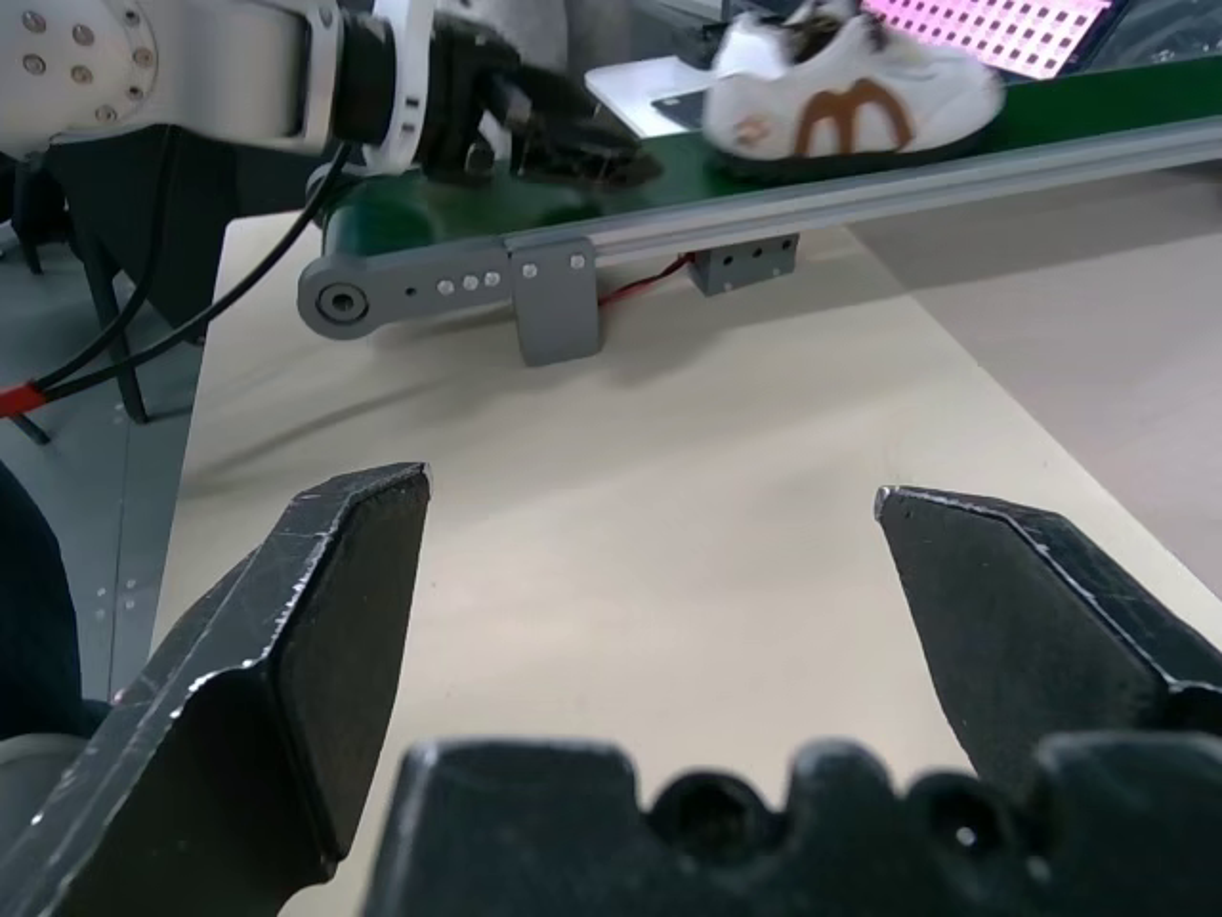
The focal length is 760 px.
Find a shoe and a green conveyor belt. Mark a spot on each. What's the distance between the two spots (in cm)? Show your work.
Shoe: pixel (829, 94), depth ≈ 36.2 cm
Green conveyor belt: pixel (388, 214), depth ≈ 36.3 cm
Difference across the image ≈ 22.0 cm
Depth difference = 36.3 - 36.2 = 0.1 cm
Distance = √(difference across the image² + depth difference²) = √(22.0² + 0.1²) = 22.0 cm
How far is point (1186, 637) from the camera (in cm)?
6.2
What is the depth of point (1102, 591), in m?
0.07
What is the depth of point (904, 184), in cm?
38.1
